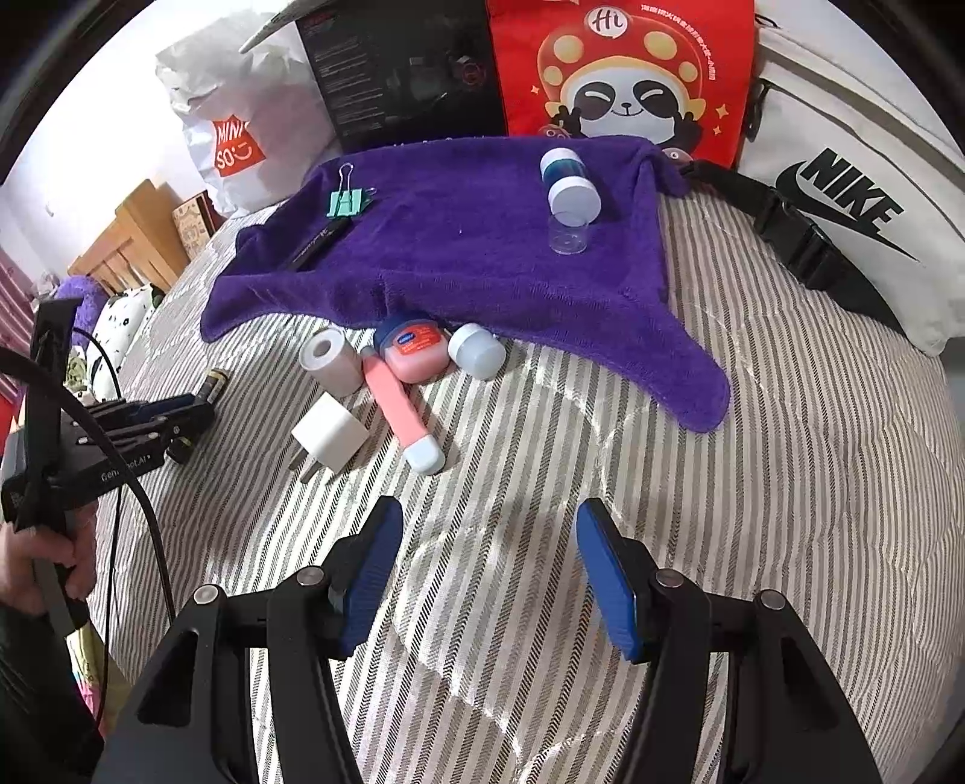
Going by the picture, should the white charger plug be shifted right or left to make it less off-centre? Right.
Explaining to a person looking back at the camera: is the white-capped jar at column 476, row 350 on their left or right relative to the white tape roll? Left.
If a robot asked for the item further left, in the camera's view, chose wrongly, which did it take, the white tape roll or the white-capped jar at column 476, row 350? The white-capped jar.
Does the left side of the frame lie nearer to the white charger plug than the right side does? Yes.
